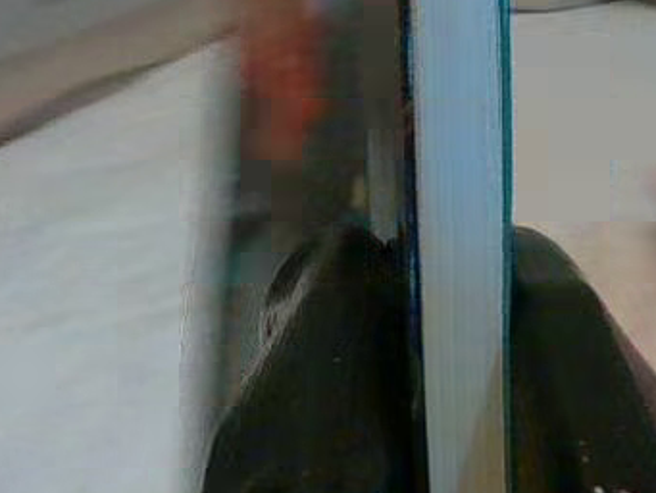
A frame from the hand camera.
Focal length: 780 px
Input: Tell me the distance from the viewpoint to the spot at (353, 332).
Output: I'd say 2.8 inches.
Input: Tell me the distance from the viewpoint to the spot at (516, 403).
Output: I'd say 2.7 inches.
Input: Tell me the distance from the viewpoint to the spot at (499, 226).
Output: I'd say 2.8 inches.
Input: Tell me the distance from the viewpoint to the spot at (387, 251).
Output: I'd say 3.4 inches.
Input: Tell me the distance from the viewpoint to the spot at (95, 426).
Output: I'd say 14.9 inches.
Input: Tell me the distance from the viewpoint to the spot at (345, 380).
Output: I'd say 2.6 inches.
